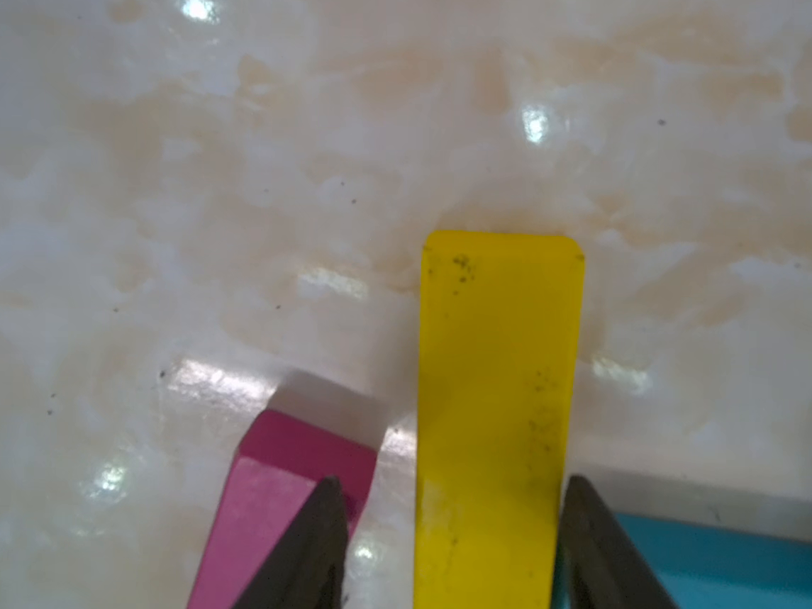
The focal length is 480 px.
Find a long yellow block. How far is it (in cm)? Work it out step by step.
Position in the image: (502, 285)
Opposite edges: (418, 447), (563, 454)
Size in pixels = √((563 - 418)² + (454 - 447)²) = 145 px
Actual size ≈ 2.8 cm
Depth = focal length · actual size / size in pixels = 480 · 2.8 / 145 = 9.3 cm
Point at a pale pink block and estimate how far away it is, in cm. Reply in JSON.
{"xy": [289, 454], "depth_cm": 9.9}
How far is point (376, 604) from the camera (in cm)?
12.1
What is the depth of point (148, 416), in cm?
11.2
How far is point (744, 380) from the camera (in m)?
0.105
